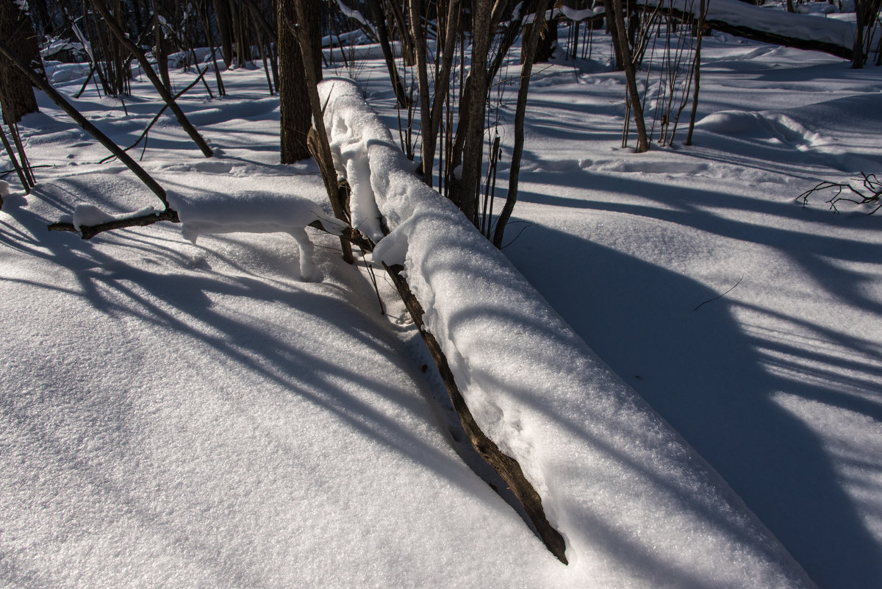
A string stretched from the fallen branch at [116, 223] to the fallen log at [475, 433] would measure 2.46 m.
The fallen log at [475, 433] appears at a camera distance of 2.44 m.
